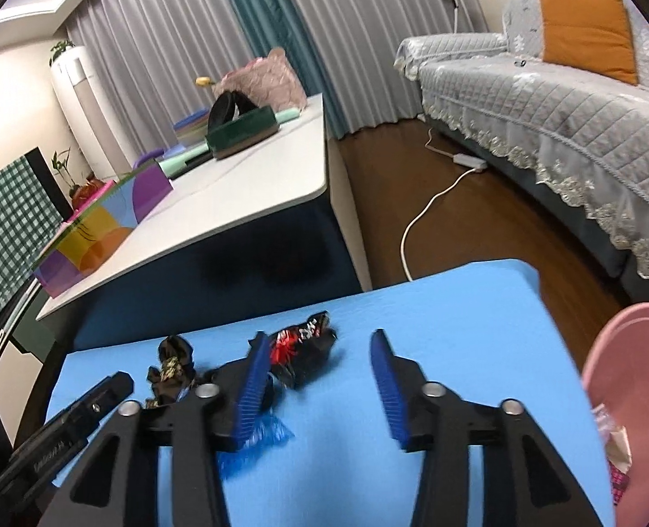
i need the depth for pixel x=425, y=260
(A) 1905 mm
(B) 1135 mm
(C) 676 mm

C

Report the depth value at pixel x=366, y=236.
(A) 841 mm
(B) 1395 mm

A

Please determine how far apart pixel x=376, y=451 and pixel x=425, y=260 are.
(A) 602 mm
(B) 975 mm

A

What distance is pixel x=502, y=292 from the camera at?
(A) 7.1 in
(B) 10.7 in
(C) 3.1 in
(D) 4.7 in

A

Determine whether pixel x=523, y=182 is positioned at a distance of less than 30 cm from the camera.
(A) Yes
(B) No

B

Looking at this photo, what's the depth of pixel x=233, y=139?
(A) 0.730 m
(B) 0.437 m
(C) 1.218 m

B

